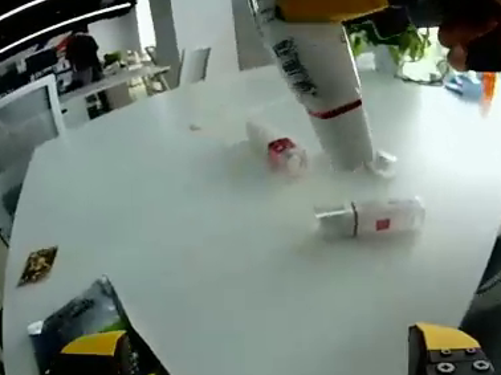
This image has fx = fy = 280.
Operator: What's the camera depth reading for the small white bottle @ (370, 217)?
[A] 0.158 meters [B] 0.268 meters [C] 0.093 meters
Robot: [B]
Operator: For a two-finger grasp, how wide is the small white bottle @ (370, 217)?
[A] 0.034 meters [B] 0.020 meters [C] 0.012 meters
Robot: [A]
